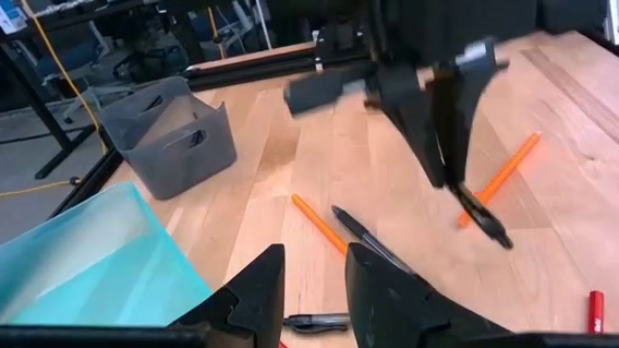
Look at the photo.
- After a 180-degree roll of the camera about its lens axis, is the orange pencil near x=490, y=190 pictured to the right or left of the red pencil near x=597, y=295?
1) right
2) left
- 1) right
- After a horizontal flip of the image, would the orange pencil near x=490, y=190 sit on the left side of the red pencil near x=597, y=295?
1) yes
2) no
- 2) no
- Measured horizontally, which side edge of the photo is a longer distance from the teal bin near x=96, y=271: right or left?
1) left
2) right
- 2) right
